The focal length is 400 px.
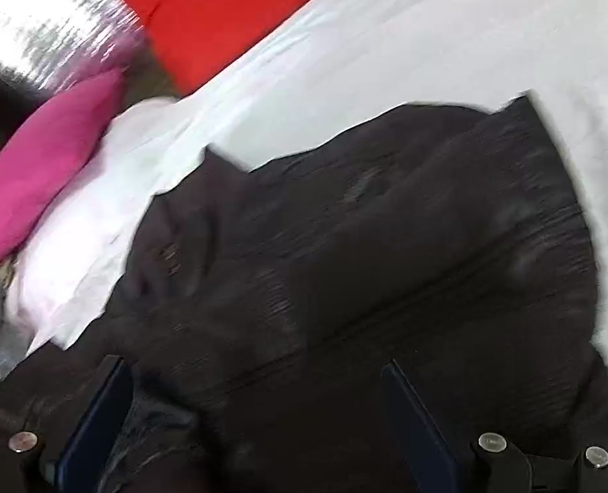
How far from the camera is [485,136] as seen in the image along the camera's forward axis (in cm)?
15.7

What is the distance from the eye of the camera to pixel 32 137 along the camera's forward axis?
0.554 metres

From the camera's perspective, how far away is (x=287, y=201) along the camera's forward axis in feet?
0.840

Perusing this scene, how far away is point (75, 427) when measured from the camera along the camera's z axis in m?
0.069

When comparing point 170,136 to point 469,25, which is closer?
point 469,25

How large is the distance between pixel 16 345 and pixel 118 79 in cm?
58.2

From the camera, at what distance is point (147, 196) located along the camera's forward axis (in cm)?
51.8

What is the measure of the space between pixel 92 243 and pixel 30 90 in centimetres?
61.4

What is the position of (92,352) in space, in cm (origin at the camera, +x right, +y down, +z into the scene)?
(-20.1, 10.3, 33.7)

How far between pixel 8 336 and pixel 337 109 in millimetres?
743

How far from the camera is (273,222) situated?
257 mm

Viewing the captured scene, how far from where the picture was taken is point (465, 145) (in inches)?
6.37

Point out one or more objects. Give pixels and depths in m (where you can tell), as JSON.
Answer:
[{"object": "dark jacket", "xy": [375, 261], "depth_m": 0.182}, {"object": "white bedspread", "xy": [570, 41]}]

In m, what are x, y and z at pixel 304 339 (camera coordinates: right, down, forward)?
(0.001, 0.046, 0.196)

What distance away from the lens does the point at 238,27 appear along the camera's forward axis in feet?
1.916

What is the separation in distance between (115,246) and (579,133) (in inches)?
21.19

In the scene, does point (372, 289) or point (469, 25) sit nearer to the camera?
point (372, 289)
